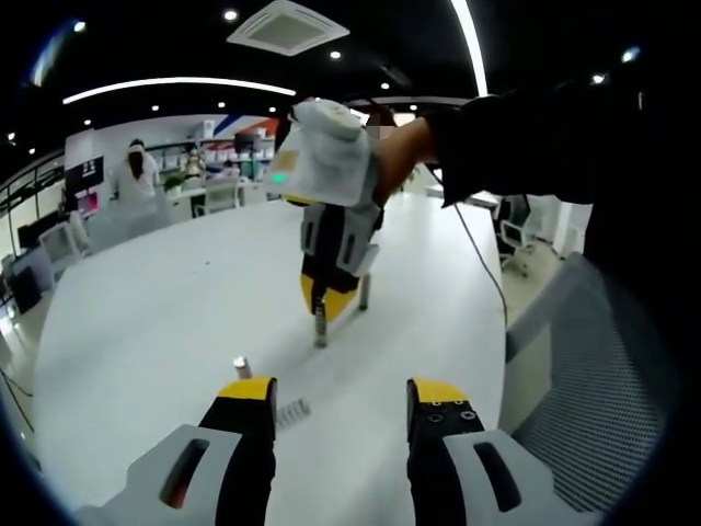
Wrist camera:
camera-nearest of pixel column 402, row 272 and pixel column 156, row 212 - pixel column 402, row 272
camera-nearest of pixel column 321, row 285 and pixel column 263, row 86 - pixel column 321, row 285
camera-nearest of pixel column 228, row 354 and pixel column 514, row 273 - pixel column 228, row 354
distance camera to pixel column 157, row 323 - 26.5 cm
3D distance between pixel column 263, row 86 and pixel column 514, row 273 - 517.1 cm
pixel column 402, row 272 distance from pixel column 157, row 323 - 46.4 cm
